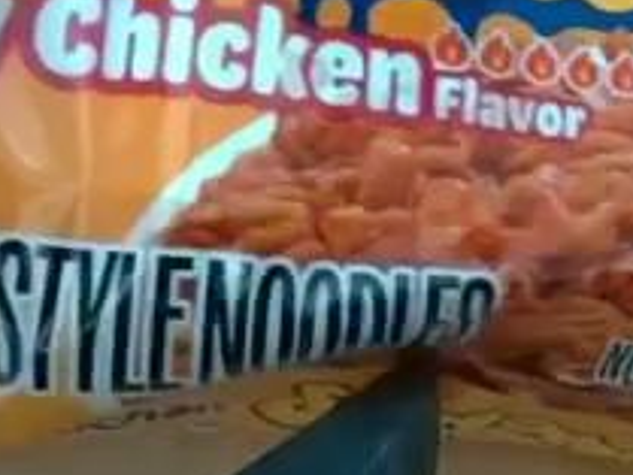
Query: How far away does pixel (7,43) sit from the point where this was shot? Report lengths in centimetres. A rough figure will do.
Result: 9 centimetres
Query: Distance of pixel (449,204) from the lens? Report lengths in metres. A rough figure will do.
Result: 0.09 metres
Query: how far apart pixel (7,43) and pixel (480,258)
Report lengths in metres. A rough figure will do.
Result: 0.05 metres
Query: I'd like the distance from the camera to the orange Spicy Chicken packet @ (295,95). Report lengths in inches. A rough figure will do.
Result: 4 inches
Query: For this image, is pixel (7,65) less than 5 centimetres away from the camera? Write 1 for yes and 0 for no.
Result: 0
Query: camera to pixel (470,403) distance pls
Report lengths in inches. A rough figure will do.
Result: 4 inches
